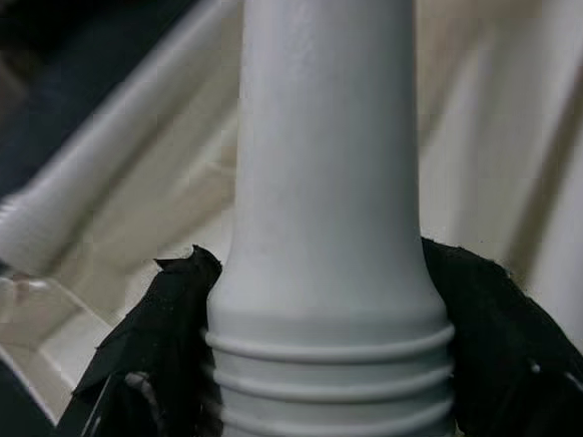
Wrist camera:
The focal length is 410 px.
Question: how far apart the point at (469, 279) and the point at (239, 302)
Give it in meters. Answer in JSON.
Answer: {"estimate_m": 0.041}

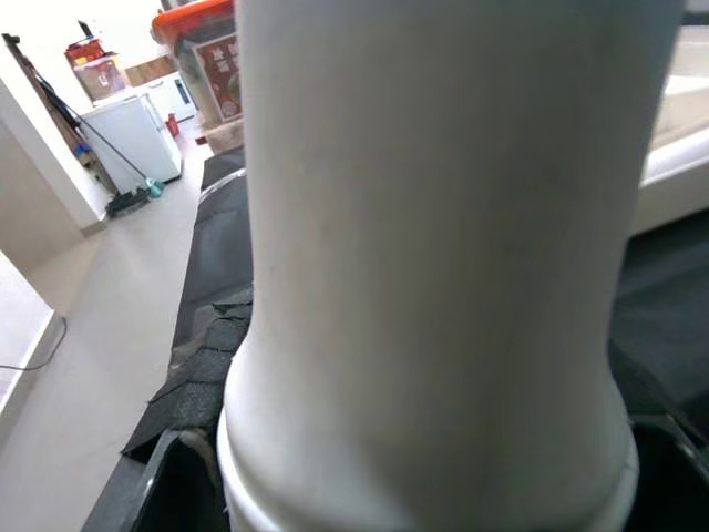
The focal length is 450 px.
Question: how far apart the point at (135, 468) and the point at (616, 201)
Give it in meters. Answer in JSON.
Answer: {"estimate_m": 0.071}

